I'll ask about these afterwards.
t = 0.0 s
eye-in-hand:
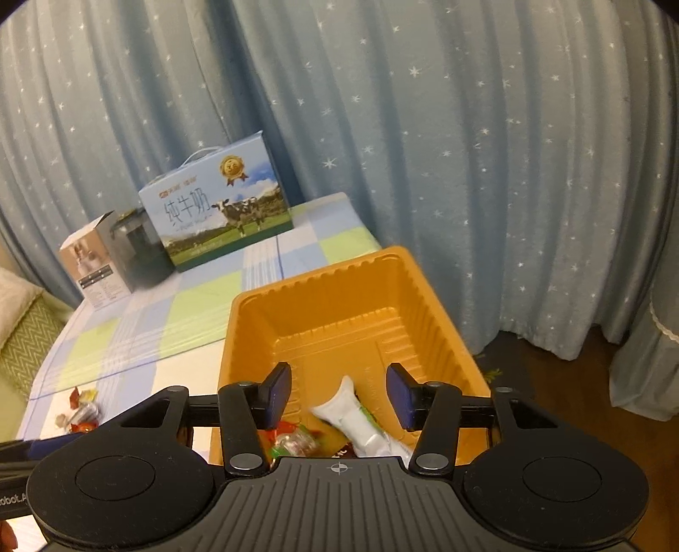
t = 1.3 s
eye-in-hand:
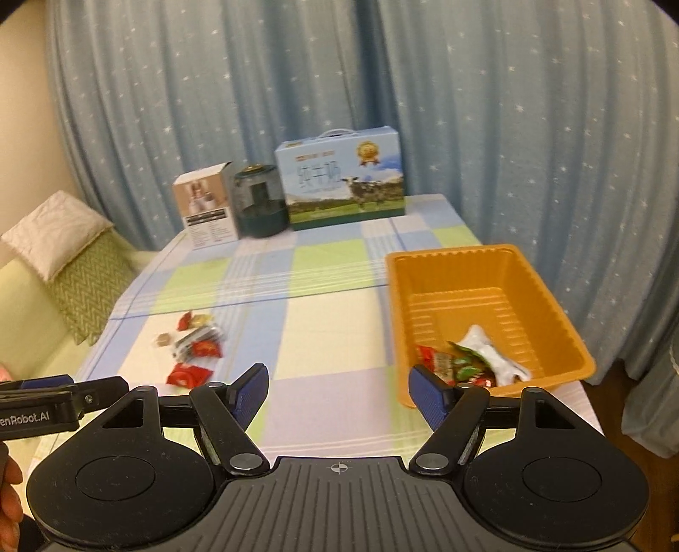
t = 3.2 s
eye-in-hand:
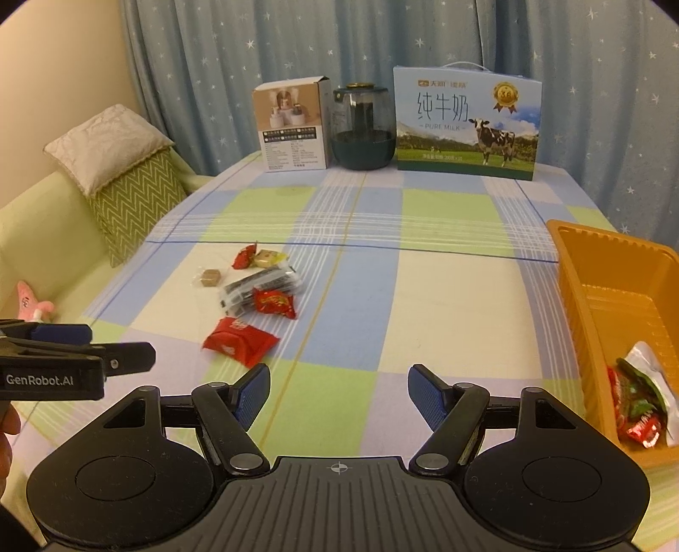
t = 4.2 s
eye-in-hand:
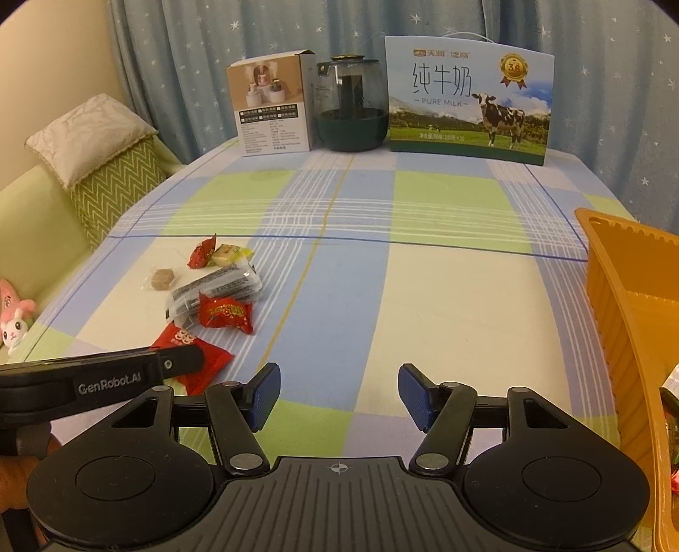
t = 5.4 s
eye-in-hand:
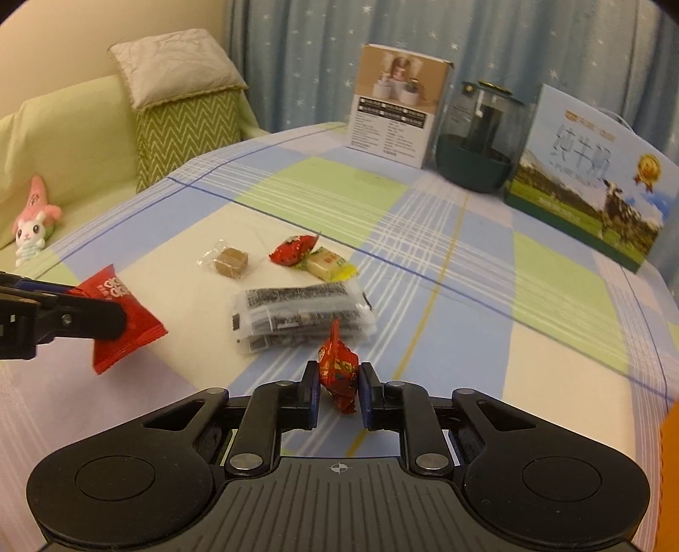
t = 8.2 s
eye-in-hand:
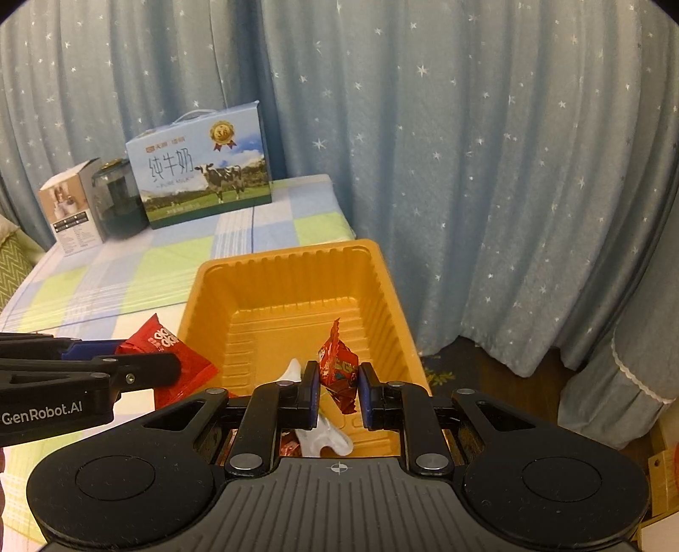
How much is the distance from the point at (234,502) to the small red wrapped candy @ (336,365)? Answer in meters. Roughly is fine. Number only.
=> 0.09
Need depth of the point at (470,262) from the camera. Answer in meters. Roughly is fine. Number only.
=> 0.97
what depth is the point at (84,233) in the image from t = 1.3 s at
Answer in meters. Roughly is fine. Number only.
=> 1.02
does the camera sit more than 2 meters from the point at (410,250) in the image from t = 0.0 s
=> no
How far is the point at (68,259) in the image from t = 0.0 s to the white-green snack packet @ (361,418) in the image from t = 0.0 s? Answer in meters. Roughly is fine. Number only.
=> 0.72
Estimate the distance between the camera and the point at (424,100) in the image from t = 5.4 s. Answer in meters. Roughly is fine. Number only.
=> 0.40
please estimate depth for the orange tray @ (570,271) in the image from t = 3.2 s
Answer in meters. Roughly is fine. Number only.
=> 0.23
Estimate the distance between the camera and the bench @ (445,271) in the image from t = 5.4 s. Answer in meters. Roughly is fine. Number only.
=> 0.27
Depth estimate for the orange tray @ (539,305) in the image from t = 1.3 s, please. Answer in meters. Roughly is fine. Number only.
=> 0.36
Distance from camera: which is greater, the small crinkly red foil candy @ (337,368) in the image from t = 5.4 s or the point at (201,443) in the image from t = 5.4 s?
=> small crinkly red foil candy @ (337,368) in the image from t = 5.4 s
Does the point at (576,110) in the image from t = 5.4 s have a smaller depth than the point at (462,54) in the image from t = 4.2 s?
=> yes
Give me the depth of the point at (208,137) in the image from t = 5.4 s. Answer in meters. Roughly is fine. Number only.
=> 0.94
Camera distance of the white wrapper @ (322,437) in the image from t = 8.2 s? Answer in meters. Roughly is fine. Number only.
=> 0.23
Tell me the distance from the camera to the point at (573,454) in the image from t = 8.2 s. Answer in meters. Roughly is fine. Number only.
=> 0.05
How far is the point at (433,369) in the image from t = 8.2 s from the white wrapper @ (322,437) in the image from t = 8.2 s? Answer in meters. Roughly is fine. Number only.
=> 1.02
